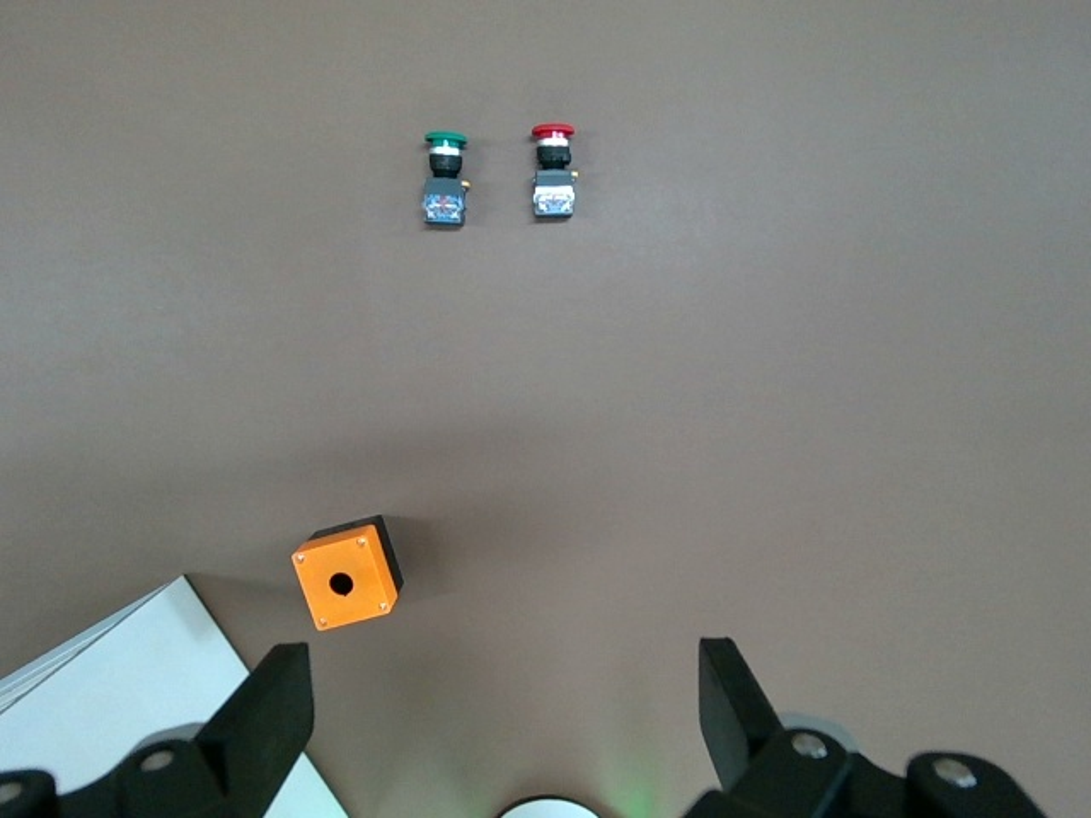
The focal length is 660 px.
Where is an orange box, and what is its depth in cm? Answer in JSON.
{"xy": [346, 566], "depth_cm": 60.0}
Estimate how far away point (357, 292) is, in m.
0.625
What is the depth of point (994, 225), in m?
0.620
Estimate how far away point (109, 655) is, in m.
0.528
